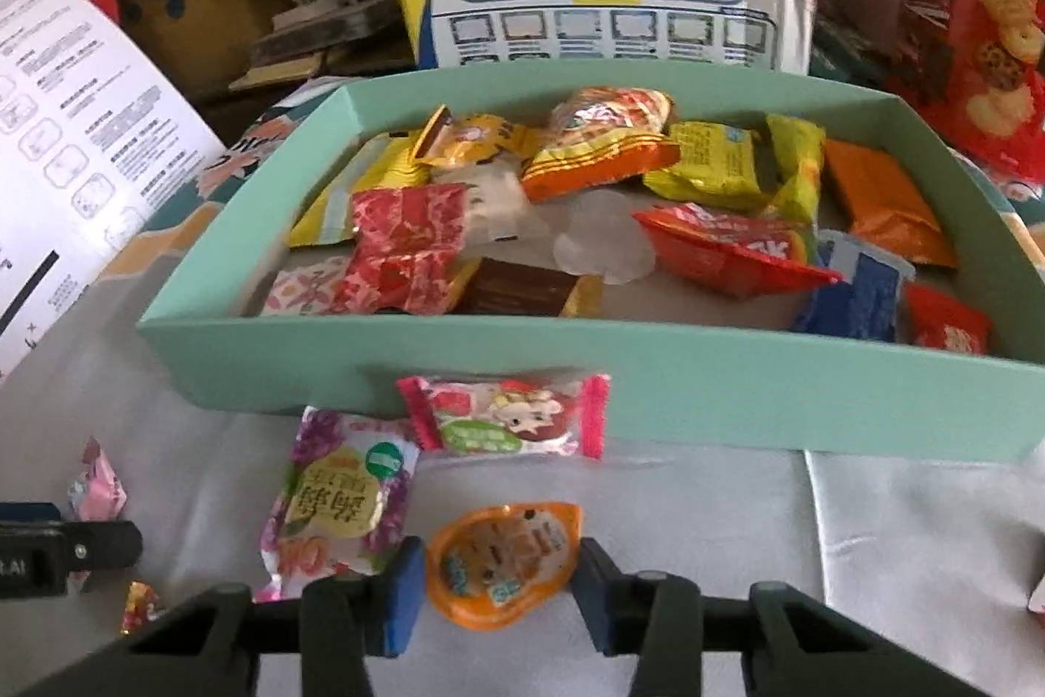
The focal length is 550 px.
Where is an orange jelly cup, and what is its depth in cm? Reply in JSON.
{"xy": [505, 560], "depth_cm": 14.2}
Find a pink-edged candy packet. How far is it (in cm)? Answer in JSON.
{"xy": [507, 418], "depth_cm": 17.2}
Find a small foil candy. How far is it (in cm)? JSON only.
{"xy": [140, 602], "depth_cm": 16.6}
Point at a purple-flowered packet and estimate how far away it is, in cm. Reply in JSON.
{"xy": [339, 501], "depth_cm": 18.5}
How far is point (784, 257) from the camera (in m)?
0.191
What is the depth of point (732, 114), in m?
0.287
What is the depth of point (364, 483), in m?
0.189
